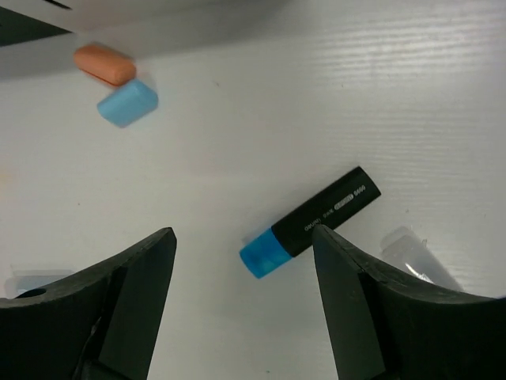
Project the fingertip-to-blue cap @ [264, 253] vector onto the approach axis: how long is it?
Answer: 0.027 meters
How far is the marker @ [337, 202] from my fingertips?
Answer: 0.081 meters
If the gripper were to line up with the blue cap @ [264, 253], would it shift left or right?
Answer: right
